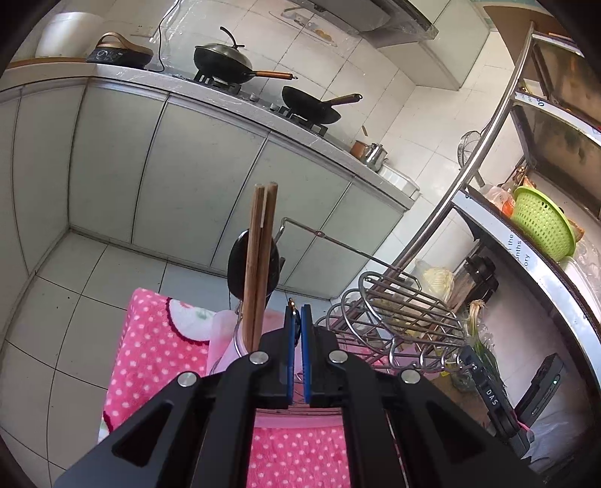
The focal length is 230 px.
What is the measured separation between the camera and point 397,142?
124.4cm

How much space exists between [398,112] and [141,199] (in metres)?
1.602

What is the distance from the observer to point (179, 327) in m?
0.288

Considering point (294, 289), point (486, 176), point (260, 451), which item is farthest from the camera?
point (294, 289)

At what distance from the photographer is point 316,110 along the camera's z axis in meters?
0.869

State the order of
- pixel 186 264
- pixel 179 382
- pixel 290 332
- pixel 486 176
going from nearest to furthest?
pixel 179 382, pixel 290 332, pixel 486 176, pixel 186 264

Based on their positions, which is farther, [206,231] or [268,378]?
[206,231]

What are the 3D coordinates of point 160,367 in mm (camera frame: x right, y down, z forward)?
(-174, 144, 230)

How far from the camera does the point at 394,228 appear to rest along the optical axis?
114.3 centimetres

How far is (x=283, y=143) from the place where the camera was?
0.763 m

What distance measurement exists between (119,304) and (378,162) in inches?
54.94

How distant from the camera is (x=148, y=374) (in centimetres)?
21.1

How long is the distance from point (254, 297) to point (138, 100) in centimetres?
84.2

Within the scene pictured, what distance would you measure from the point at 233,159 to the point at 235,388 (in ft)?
2.692

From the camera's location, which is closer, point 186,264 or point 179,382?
point 179,382

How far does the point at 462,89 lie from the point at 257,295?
1.524 metres

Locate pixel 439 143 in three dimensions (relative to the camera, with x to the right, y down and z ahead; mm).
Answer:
(751, -592, 960)

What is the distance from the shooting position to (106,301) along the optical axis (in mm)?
637

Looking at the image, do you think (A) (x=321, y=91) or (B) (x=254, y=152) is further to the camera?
(A) (x=321, y=91)

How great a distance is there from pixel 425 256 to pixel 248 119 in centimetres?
91.7

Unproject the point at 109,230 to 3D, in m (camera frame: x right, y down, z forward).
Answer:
(-0.836, -0.106, 0.770)

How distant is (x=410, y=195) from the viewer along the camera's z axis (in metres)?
1.050

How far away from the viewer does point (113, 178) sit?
64.6 centimetres
